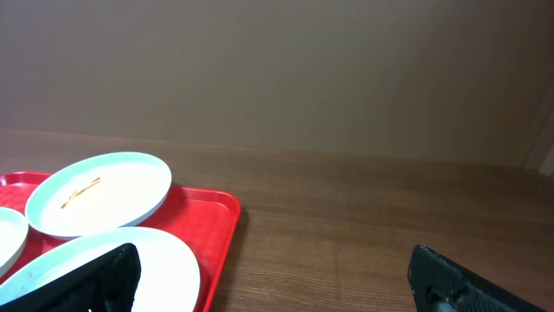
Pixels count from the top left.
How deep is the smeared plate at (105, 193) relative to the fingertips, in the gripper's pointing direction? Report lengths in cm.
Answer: 28.5 cm
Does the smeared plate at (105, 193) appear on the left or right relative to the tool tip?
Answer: left
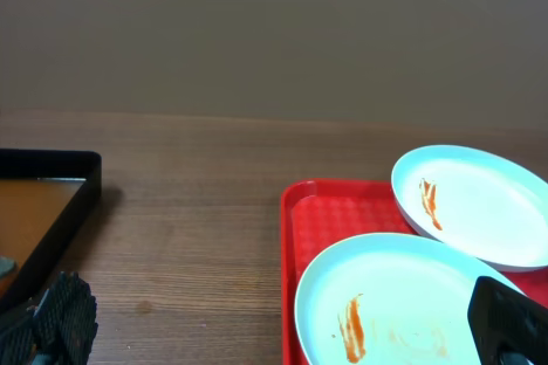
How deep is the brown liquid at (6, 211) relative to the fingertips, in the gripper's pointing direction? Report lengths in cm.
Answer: 24.3 cm
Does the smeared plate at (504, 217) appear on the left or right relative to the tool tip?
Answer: right
